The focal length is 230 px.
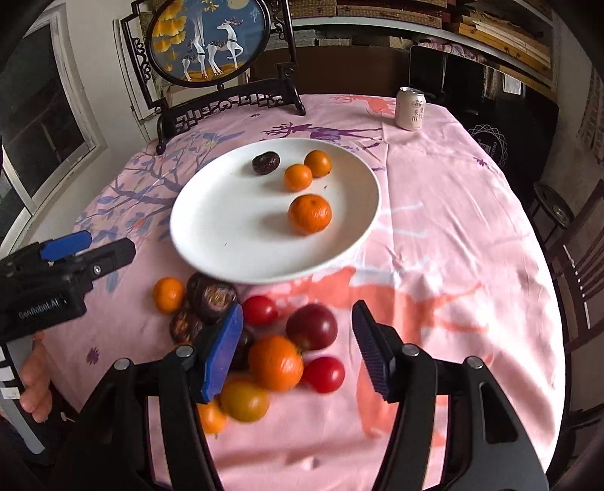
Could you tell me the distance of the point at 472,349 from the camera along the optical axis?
0.149 metres

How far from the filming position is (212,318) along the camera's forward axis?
185 mm

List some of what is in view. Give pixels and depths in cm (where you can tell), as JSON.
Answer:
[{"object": "white plate", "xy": [227, 234], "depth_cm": 26.4}, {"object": "dark red plum", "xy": [312, 327], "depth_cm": 16.2}, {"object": "dark stand", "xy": [211, 42]}, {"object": "drink can", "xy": [410, 108], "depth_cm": 37.6}]

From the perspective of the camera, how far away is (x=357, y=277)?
0.219m

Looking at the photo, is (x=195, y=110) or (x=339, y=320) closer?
(x=339, y=320)

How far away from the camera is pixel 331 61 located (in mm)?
873

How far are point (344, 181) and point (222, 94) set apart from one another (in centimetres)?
43.3

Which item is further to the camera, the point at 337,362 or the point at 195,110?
the point at 195,110

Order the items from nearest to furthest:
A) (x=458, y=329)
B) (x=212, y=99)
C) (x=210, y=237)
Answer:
1. (x=458, y=329)
2. (x=210, y=237)
3. (x=212, y=99)

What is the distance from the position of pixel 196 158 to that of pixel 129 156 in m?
1.184

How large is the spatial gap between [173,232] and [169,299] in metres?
0.078

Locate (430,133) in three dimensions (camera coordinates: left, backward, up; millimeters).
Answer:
(-283, -399, 244)

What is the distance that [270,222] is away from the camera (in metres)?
0.270

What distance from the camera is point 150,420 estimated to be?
13.5 cm

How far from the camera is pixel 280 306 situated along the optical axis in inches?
8.29

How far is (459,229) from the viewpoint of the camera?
0.772 ft

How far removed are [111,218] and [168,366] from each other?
43.1cm

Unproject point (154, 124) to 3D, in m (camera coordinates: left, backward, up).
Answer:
(0.991, -1.196, 0.839)
